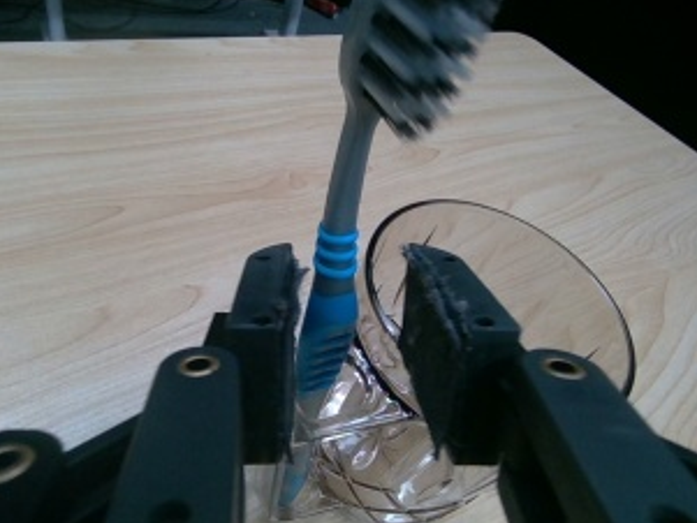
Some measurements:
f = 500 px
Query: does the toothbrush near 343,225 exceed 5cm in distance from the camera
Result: yes
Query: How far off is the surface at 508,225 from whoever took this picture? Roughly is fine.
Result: The range from the camera to the surface at 508,225 is 17cm.
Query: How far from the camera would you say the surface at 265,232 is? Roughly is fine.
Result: The surface at 265,232 appears at a camera distance of 27cm.
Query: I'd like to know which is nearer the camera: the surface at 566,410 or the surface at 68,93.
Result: The nearer to the camera, of the surface at 566,410 and the surface at 68,93, is the surface at 566,410.
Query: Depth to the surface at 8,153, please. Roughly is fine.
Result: In camera coordinates, the surface at 8,153 has a depth of 25cm.
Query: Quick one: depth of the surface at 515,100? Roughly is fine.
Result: From the look of it, the surface at 515,100 is 48cm from the camera.
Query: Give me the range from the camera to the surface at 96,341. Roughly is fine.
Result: The camera sees the surface at 96,341 at a depth of 20cm.
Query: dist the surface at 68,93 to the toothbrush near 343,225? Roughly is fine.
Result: The estimated distance from the toothbrush near 343,225 to the surface at 68,93 is 30cm.
